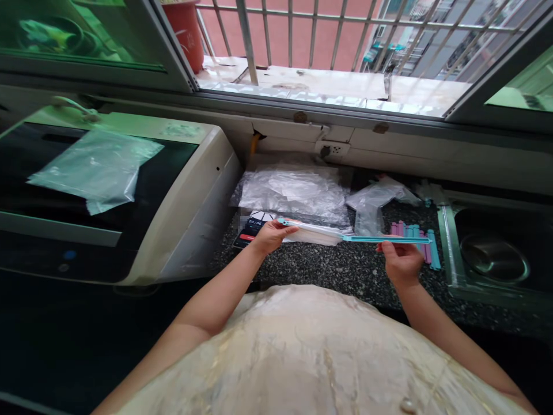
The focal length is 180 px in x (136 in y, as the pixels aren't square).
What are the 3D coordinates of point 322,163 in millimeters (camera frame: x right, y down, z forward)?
(176, -225, 681)

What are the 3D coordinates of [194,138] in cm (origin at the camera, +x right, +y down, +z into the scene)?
(-21.6, -24.5, 50.8)

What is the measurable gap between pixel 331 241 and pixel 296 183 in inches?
12.09

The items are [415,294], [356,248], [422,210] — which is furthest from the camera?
[422,210]

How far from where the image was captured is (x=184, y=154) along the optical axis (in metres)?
0.495

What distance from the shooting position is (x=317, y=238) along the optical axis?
1.247ft

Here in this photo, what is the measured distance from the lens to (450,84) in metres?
0.767

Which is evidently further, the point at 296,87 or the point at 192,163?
the point at 296,87

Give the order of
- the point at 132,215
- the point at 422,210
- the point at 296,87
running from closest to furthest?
the point at 132,215, the point at 422,210, the point at 296,87

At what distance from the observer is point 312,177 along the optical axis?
609 mm

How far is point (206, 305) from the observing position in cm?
31.0

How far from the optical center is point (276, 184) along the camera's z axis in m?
0.603

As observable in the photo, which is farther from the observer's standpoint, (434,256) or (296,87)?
(296,87)

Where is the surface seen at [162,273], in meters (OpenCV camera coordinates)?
(-0.276, 0.214, 0.473)

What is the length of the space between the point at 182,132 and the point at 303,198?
16.49 inches

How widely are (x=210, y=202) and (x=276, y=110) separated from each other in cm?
42.5

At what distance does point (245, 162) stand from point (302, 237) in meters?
0.505

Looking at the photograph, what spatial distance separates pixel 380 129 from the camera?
503 millimetres

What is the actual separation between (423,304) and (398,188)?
1.525 ft

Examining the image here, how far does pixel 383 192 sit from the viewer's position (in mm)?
590

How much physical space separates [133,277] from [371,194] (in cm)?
69.5

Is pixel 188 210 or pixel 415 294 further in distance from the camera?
pixel 188 210

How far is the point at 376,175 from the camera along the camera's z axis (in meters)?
0.661
